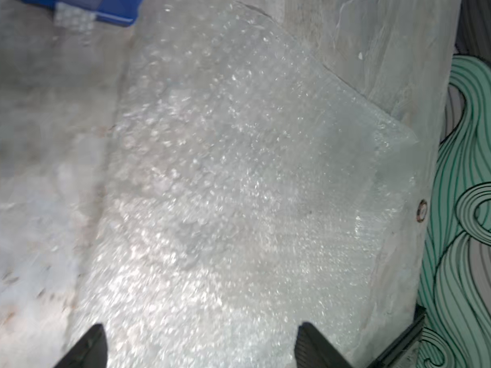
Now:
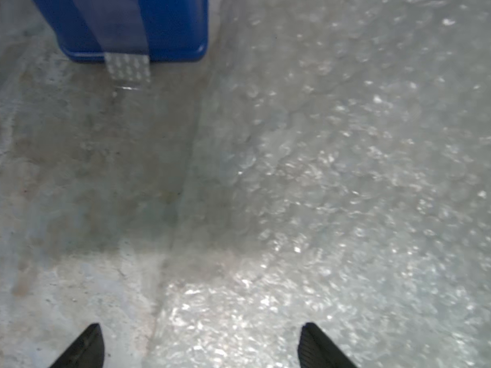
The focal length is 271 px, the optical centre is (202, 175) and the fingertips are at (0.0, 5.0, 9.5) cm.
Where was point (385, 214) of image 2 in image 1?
[236, 149]
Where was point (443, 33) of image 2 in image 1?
[263, 45]
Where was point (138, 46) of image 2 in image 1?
[90, 4]
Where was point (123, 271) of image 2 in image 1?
[62, 192]
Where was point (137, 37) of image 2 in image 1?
out of view
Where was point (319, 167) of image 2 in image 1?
[203, 116]
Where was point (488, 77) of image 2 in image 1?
[280, 75]
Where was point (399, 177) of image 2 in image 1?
[243, 127]
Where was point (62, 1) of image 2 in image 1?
out of view
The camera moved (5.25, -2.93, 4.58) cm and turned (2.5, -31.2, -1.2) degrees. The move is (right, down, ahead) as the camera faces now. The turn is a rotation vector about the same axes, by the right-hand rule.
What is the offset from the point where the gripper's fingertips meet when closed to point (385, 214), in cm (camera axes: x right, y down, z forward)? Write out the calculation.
In image 1: (236, 149)
Lens distortion: small, but non-square pixels can throw off triangulation
Depth by eye ≈ 13.6 cm
Right of the camera = (x - centre x) · depth / focal length = (385 - 202) · 13.6 / 271 = 9.2 cm
Down from the camera = (y - centre y) · depth / focal length = (214 - 175) · 13.6 / 271 = 2.0 cm
From the fingertips = (right, down, depth) - fingertips = (9.2, 2.0, 13.6) - (0.0, 5.0, 9.5) = (9.2, -3.0, 4.1) cm
If I closed now, would that point be between the fingertips? no
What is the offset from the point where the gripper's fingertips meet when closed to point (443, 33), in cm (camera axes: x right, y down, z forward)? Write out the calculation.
In image 1: (263, 45)
Lens distortion: small
With the camera's turn undone = (263, 45) rotated by (-2.5, 31.2, 1.2) degrees = (462, 21)
Shift in x = 462 - 443 = 19 px
Pixels from centre = 462 - 202 = 260 px
Depth = (focal length · move right - pixels from centre · move ahead) / shift = (271 · 5.25 - 260 · 4.58) / 19 = (1422.75 - 1190.8) / 19 = 231.95 / 19 = 12.2 cm
Right of the camera ≈ 10.9 cm
Down from the camera ≈ -6.0 cm
From the fingertips = (right, down, depth) - fingertips = (10.9, -6.0, 12.2) - (0.0, 5.0, 9.5) = (10.9, -11.0, 2.7) cm
If I closed now, would that point be between the fingertips? no
